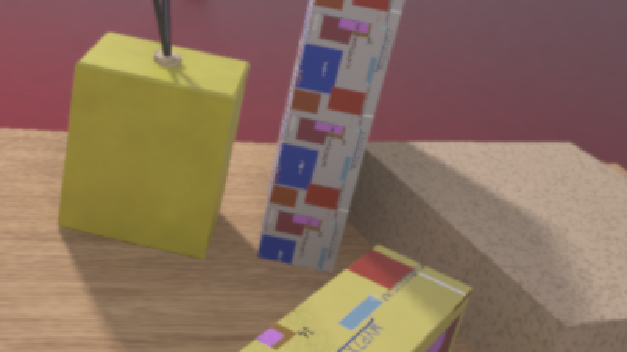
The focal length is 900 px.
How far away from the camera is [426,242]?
0.659m

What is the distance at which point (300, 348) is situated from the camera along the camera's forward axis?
45.9 cm

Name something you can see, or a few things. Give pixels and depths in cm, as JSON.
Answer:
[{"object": "box", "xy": [331, 100], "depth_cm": 61.3}]

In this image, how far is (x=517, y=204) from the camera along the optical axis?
2.262 feet

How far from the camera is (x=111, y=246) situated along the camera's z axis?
24.87 inches

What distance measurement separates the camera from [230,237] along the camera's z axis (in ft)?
2.240

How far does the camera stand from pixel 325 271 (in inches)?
26.33

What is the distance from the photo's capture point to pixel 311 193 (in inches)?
25.29

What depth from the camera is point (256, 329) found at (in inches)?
22.93
